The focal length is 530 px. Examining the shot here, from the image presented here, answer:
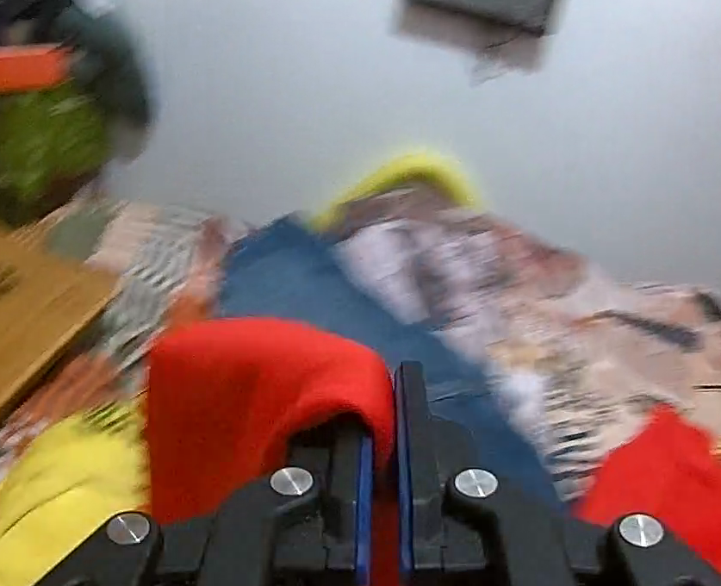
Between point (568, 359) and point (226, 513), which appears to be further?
point (568, 359)

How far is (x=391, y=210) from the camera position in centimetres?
75.6

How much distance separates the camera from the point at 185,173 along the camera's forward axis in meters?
1.592

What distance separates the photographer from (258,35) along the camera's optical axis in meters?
1.370

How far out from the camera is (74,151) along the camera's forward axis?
1.349 metres

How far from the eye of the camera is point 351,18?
52.02 inches

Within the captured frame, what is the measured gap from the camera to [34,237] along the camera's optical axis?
0.876 m

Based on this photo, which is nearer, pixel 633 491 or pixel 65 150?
pixel 633 491

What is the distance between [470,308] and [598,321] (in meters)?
0.227

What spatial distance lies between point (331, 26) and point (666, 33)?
3.196ft

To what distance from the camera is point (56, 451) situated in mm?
368

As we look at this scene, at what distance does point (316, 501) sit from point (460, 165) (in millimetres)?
1483

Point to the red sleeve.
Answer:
[257,389]

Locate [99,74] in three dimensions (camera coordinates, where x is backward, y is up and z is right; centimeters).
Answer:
(-127.5, 59.8, -75.0)

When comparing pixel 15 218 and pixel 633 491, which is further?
pixel 15 218

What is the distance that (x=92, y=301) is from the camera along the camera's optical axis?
657 mm

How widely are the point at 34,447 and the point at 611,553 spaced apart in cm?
44.8

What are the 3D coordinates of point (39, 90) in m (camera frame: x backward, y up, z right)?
(-1.096, 0.493, -0.830)
